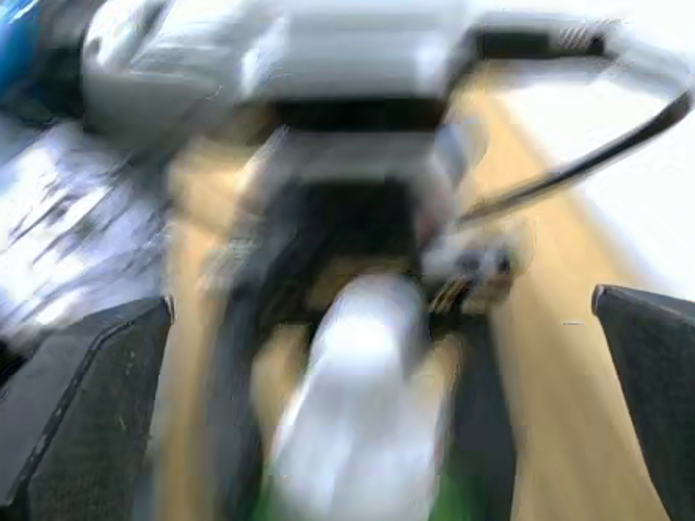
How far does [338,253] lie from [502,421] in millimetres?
54

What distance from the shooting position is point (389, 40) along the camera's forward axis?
10.9cm

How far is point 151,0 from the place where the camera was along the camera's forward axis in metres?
0.201

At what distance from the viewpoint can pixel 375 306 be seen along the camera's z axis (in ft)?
0.332

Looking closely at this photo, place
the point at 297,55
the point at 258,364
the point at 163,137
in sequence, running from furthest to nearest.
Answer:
the point at 163,137 → the point at 258,364 → the point at 297,55

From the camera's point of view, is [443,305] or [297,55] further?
[443,305]

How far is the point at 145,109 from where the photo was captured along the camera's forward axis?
203 mm

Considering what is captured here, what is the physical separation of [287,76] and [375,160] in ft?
0.157

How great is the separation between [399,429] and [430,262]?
2.29 inches

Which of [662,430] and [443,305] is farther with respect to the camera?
[443,305]

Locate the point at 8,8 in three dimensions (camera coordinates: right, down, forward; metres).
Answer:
(-0.122, -0.091, 0.213)

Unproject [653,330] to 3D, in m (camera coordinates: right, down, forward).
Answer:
(0.044, 0.010, 0.088)

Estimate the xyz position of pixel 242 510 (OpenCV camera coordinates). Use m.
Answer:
(-0.020, 0.048, 0.117)

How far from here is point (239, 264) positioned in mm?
155

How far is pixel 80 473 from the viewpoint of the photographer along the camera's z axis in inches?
2.64

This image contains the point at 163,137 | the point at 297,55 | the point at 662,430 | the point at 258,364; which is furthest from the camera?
the point at 163,137

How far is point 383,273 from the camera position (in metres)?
0.147

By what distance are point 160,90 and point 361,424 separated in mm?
145

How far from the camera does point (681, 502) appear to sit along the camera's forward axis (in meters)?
0.080

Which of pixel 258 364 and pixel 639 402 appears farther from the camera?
pixel 258 364

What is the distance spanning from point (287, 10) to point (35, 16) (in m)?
0.146

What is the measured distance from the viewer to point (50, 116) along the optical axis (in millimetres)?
224

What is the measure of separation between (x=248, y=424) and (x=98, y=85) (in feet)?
0.438
